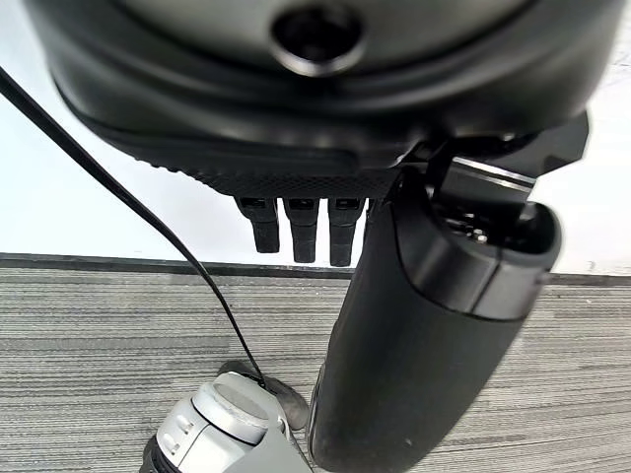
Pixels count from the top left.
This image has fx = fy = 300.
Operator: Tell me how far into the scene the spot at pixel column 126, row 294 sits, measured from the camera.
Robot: Depth: 56.7 cm.
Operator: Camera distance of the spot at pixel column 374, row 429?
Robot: I'd estimate 8.1 cm.
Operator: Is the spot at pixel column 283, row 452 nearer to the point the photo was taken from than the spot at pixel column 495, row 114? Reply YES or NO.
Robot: NO.
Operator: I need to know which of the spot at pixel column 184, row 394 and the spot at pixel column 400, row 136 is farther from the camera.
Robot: The spot at pixel column 184, row 394, by depth.
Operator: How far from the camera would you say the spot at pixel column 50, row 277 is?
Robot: 55.2 cm.
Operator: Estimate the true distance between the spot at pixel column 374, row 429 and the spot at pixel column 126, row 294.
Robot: It's about 62.8 cm.
